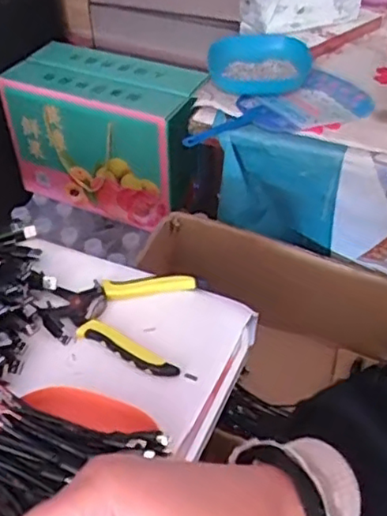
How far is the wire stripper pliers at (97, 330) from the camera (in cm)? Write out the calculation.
Opposite edges: (42, 285), (198, 285)
Physical span across the line of sight ≈ 14.6 cm
Span in the image = 198 - 42 = 156 px
Focal length ≈ 620 px
Depth = focal length × physical span / span in the image = 620 × 14.6 / 156 = 58.0 cm
